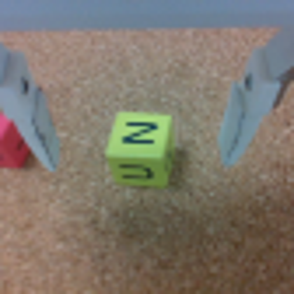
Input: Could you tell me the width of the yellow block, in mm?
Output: 38 mm
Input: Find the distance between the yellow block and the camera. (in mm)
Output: 209 mm
